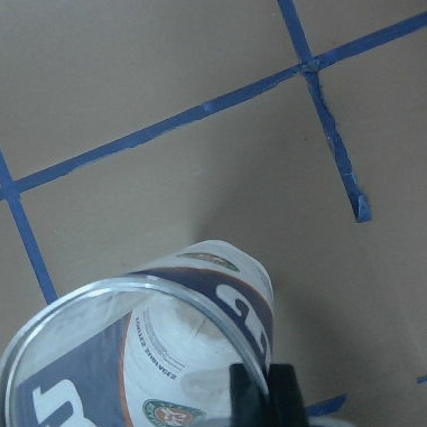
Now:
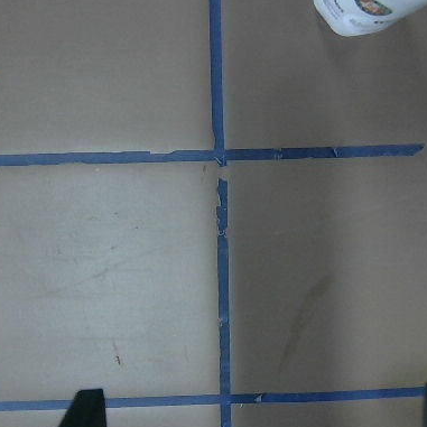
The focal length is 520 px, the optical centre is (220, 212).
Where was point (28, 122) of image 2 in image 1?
out of view
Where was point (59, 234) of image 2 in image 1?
out of view
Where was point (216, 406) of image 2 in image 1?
out of view
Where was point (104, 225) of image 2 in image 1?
out of view
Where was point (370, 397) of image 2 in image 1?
out of view
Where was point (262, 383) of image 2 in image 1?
out of view
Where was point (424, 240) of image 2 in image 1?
out of view
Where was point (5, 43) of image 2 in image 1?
out of view
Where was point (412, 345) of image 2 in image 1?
out of view
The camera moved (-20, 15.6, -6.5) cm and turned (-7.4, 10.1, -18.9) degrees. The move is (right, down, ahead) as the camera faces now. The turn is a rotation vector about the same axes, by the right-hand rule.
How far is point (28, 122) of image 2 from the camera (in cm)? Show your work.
In image 1: out of view, so can't triangulate
Depth ≈ 45.7 cm
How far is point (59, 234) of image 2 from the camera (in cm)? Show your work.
In image 1: out of view, so can't triangulate
Depth ≈ 47.6 cm
